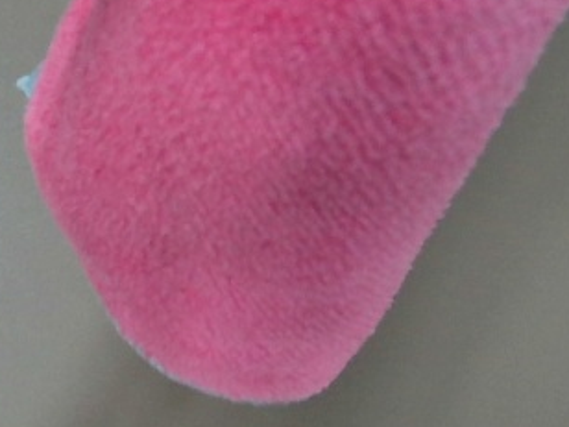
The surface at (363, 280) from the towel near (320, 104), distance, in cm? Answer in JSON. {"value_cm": 4.5}
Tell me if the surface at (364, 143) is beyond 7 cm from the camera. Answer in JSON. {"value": true}
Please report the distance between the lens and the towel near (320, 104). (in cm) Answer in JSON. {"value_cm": 9.8}
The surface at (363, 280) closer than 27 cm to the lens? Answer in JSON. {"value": true}
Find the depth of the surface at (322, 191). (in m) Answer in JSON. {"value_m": 0.110}
